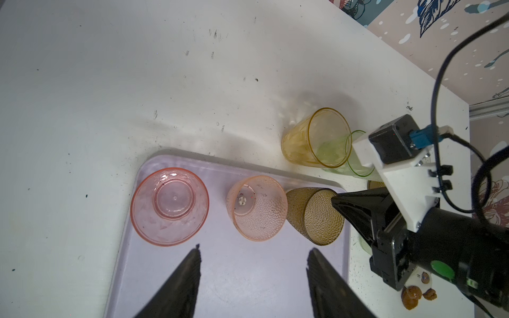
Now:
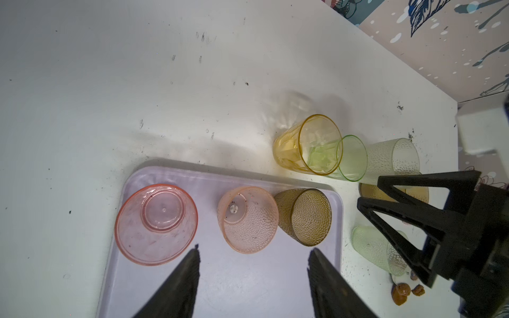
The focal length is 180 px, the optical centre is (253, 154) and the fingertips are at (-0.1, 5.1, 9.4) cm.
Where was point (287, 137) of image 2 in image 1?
[296, 130]
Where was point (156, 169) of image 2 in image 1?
[168, 158]
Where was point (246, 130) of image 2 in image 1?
[256, 125]
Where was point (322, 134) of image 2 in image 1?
[331, 128]
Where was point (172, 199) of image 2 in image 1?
[183, 189]
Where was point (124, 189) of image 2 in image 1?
[138, 176]
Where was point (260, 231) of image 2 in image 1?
[269, 221]
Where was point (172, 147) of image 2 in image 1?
[184, 138]
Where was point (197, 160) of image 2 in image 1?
[207, 151]
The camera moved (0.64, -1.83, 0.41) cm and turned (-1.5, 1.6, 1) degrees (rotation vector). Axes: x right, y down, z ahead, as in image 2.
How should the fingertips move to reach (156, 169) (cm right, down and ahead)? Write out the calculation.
In image 1: (168, 158)
Lens distortion: small
Corrected for the turn = (168, 158) rotated by (1.5, -1.6, -1) degrees = (162, 155)
Parallax in y = 155 − 169 = -14 px
Pixels from centre = 155 − 154 = 1 px
Depth = (focal length × move down − pixels from centre × move ahead) ÷ parallax = (180 × (-1.83) − 1 × 0.41) ÷ (-14) = (-329.4 − 0.41) ÷ (-14) = -329.81 ÷ (-14) = 23.6 cm
Right of the camera ≈ -12.9 cm
Down from the camera ≈ 1.8 cm
From the fingertips = (right, down, depth) − fingertips = (-12.9, 1.8, 23.6) − (-0.1, 5.1, 9.4) = (-12.8, -3.3, 14.2) cm
Between the fingers? no
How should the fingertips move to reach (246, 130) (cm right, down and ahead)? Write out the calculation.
In image 1: (256, 125)
Lens distortion: small
Corrected for the turn = (256, 125) rotated by (1.5, -1.6, -1) degrees = (250, 120)
Parallax in y = 120 − 130 = -10 px
Pixels from centre = 120 − 154 = -34 px
Depth = (focal length × move down − pixels from centre × move ahead) ÷ parallax = (180 × (-1.83) − (-34) × 0.41) ÷ (-10) = (-329.4 − (-13.94)) ÷ (-10) = -315.46 ÷ (-10) = 31.5 cm
Right of the camera ≈ -1.2 cm
Down from the camera ≈ -4.0 cm
From the fingertips = (right, down, depth) − fingertips = (-1.2, -4.0, 31.5) − (-0.1, 5.1, 9.4) = (-1.1, -9.1, 22.1) cm
Between the fingers? no
